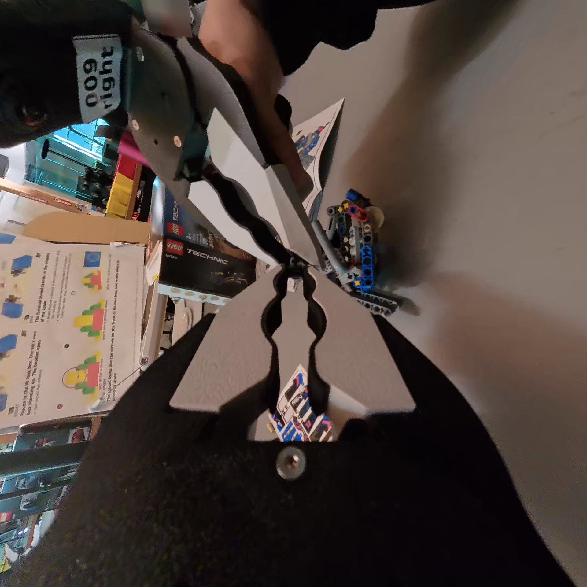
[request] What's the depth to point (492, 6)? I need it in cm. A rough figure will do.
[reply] Approx. 21 cm
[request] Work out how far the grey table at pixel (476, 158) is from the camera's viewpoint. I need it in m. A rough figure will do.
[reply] Approx. 0.19 m
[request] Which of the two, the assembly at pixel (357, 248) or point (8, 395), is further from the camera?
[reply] Point (8, 395)
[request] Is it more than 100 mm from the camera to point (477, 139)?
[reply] Yes
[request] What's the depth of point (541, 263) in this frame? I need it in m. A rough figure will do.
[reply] Approx. 0.15 m
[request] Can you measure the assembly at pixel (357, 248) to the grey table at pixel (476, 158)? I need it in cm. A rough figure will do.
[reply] Approx. 11 cm
